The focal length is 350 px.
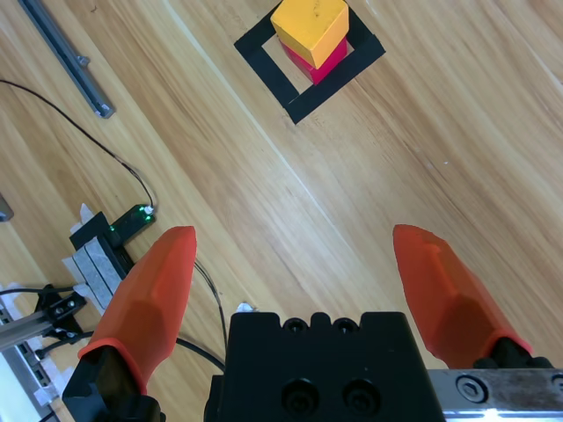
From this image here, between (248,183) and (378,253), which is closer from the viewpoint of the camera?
(378,253)

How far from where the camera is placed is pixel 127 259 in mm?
376

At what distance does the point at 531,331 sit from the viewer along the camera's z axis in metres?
0.296

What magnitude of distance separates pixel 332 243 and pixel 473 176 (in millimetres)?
136

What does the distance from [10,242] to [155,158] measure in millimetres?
225

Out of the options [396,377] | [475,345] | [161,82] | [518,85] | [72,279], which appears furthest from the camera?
[72,279]

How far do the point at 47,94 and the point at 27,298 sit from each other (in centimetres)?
24.5

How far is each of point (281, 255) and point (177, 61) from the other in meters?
0.225

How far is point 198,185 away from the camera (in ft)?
1.168

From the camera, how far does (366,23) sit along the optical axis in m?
0.307

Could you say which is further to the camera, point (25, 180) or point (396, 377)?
point (25, 180)

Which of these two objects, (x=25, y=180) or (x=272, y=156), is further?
(x=25, y=180)

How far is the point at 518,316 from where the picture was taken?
0.976 ft

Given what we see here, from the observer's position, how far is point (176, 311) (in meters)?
0.115

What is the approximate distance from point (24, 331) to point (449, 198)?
1.442 feet

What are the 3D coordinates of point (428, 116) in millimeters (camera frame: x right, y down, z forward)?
(130, -90, 301)

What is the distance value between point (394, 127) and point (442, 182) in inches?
2.52

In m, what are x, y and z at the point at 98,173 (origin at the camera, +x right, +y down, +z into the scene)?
(-0.203, -0.050, 0.382)

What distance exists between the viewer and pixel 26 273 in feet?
1.365

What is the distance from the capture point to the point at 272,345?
75mm

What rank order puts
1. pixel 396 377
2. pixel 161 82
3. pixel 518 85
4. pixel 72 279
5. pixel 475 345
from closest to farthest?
pixel 396 377 → pixel 475 345 → pixel 518 85 → pixel 161 82 → pixel 72 279

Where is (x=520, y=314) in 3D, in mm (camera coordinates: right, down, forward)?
(208, 84, 297)

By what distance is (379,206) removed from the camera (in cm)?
31.7
